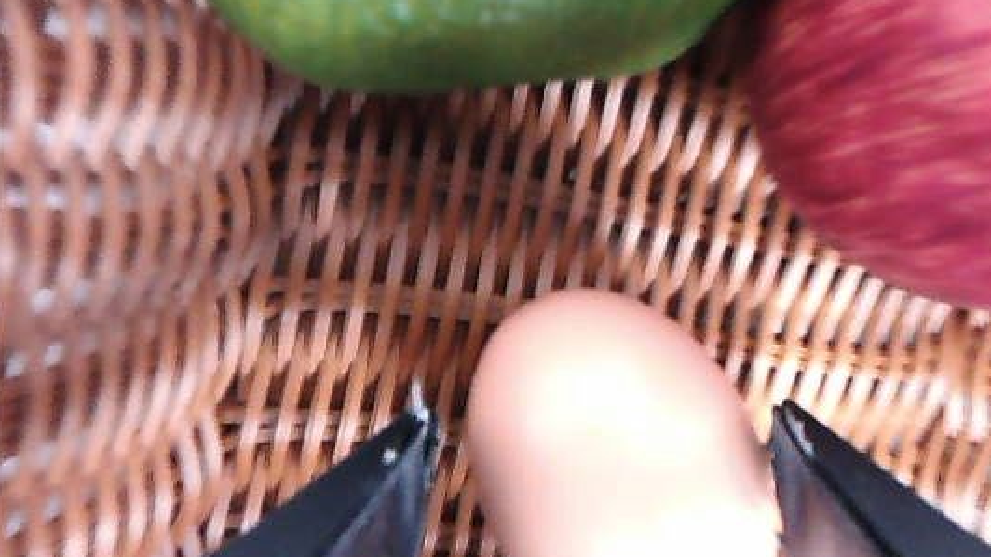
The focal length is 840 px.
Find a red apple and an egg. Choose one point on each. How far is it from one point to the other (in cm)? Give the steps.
Red apple: pixel (965, 73), depth ≈ 8.7 cm
Egg: pixel (621, 461), depth ≈ 11.8 cm
Difference in the image plane ≈ 6.0 cm
Depth difference = 11.8 - 8.7 = 3.1 cm
Distance = sqrt(difference in the image plane^2 + depth difference^2) = sqrt(6.0^2 + 3.1^2) = 6.8 cm
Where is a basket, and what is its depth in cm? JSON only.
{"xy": [241, 254], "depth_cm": 13.7}
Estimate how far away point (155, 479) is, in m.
0.132
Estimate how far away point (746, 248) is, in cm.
15.5
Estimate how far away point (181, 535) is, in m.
0.141
